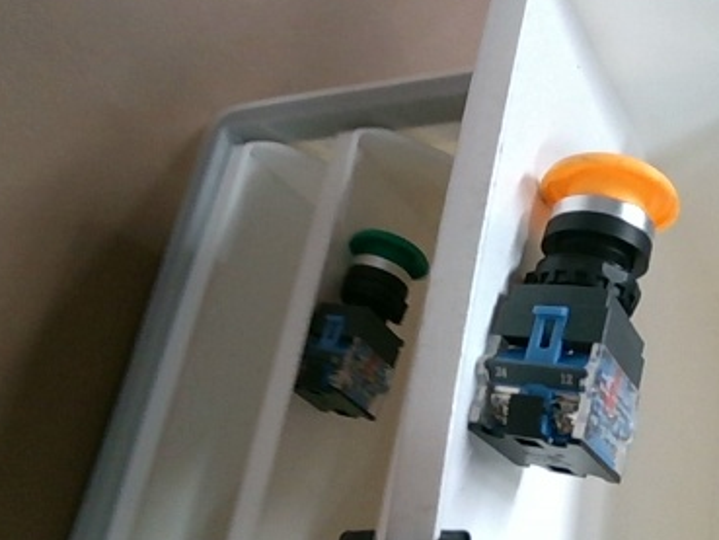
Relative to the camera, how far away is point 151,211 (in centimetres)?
36.8

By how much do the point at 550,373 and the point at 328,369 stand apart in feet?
0.494

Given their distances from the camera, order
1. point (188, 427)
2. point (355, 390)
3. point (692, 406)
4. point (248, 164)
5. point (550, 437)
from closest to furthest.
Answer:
point (550, 437)
point (692, 406)
point (355, 390)
point (188, 427)
point (248, 164)

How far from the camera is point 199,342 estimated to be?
0.362 meters

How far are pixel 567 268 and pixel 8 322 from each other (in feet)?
0.745

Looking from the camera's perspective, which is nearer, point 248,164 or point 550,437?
point 550,437

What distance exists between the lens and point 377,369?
317mm

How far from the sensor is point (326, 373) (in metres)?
0.309

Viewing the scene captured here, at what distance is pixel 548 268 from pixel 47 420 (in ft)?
0.757

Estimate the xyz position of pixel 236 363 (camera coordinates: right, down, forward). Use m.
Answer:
(-0.057, 0.045, 0.370)

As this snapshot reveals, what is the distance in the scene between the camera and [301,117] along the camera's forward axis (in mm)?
363

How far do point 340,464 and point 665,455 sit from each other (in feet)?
0.464

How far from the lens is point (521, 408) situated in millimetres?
170

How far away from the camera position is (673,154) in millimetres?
275

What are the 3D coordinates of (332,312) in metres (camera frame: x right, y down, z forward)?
(-0.011, 0.018, 0.320)

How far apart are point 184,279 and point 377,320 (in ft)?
0.333

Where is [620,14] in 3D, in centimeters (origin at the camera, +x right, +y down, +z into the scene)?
(8.3, -8.1, 23.2)

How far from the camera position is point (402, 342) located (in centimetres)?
33.2

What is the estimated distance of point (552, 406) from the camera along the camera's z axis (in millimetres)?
168

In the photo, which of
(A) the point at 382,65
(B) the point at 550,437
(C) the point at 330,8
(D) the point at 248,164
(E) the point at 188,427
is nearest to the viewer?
(B) the point at 550,437

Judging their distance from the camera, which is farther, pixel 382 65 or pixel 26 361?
pixel 382 65

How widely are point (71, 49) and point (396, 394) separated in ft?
0.656
